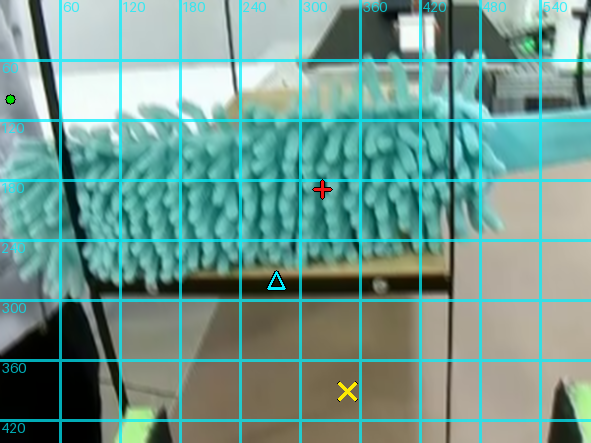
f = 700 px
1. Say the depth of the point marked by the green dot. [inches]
23.8
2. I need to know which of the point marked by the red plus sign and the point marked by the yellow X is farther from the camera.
point marked by the yellow X
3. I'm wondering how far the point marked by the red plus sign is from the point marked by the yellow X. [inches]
8.8
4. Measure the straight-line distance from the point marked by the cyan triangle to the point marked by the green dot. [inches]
14.7
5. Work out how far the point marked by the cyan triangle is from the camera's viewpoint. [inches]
14.7
